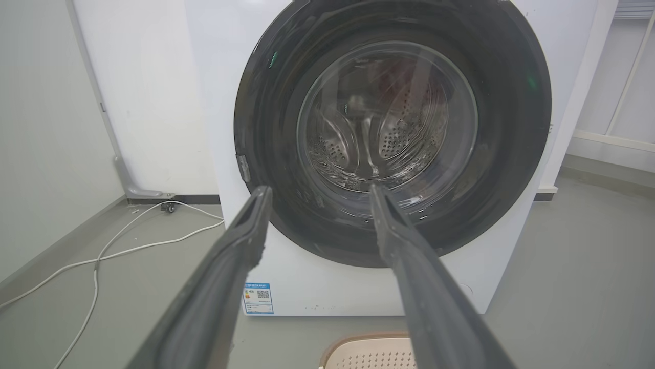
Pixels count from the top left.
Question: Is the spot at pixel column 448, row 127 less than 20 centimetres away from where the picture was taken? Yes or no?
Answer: No.

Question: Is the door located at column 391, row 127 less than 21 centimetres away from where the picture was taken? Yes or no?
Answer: No.

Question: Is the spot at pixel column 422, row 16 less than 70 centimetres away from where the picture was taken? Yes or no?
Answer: Yes.

